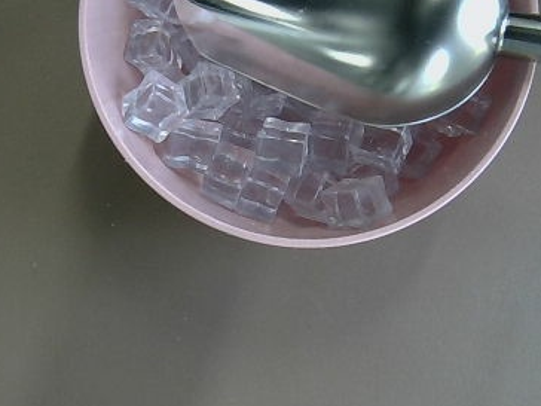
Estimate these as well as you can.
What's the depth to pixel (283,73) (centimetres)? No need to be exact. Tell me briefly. The depth of pixel (283,73) is 32 cm.
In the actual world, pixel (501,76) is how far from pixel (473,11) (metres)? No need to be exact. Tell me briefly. The straight-line distance between pixel (501,76) and pixel (473,11) is 0.05 m.
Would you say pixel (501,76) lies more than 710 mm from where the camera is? No
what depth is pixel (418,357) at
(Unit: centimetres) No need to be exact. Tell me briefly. From the lens, pixel (418,357) is about 38 cm away.
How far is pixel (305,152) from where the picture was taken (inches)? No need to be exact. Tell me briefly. The range from the camera to pixel (305,152) is 13 in.
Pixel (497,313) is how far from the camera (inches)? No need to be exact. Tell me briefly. The depth of pixel (497,313) is 15 in.
